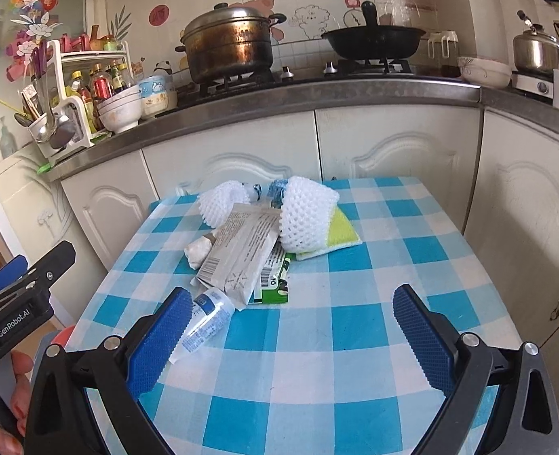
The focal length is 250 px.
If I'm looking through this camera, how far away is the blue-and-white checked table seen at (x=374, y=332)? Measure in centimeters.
Looks like 22.6 cm.
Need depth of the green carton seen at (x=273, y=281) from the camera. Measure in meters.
Roughly 0.290 m.
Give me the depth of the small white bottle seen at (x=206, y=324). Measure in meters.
0.237 m or so.
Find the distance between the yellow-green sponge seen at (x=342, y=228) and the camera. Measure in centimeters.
Depth: 34.5 cm.
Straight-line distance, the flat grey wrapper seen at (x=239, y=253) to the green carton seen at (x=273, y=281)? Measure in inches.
Somewhere around 2.2 in.
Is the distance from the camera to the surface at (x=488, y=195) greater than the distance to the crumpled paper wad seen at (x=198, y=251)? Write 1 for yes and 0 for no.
1
